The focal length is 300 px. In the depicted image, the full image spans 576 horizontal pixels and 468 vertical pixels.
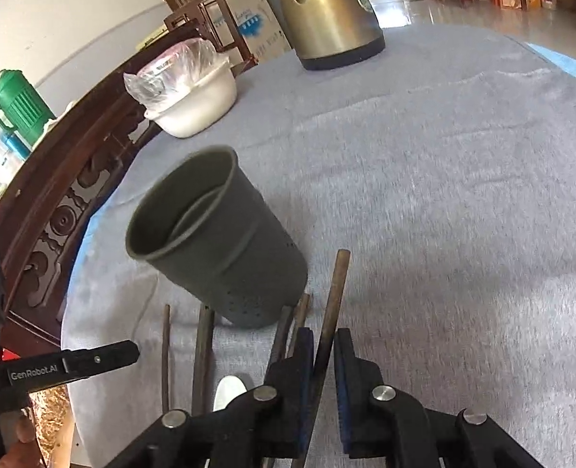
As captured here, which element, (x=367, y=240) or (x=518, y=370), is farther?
(x=367, y=240)

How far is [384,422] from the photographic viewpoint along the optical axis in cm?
6.6

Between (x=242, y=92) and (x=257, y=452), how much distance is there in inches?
22.61

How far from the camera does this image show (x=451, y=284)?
6.19 inches

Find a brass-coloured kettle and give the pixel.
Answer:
[327,2]

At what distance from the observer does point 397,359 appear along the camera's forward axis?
147 millimetres

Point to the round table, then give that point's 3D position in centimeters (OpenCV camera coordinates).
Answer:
[508, 208], at (15.3, -2.1, 16.6)

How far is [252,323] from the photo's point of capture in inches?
7.59

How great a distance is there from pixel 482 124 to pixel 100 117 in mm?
700

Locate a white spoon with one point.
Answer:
[229,393]

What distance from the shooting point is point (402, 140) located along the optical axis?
0.252 metres

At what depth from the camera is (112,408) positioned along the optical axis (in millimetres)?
215

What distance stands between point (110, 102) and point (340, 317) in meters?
0.690

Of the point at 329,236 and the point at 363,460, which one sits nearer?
the point at 363,460

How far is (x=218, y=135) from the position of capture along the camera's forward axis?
0.435 meters

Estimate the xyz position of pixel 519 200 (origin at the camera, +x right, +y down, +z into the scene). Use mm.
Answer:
(165, -28, 165)

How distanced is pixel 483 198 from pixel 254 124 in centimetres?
32.0

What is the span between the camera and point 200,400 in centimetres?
17.9

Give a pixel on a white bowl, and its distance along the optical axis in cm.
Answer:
(195, 100), 44.1 cm

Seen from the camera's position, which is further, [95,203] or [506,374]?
[95,203]

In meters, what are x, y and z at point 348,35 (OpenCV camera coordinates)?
(0.084, -0.315, 0.382)
